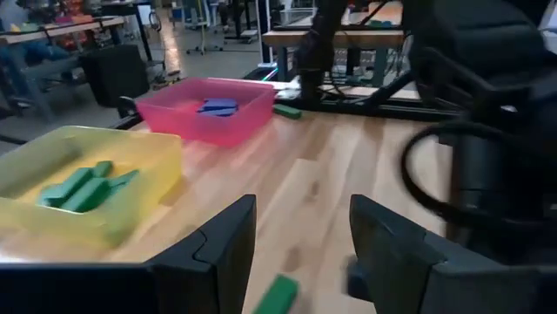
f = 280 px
How far in the gripper's pointing direction does the green block at (x=283, y=288) lie beyond the fingertips? Tell me briefly. -> Looks like 11.8 centimeters.
Exercise: find the lateral displacement from the fingertips to the green block at (x=283, y=288). Tell me briefly. -> Should be 0.8 centimeters to the left.
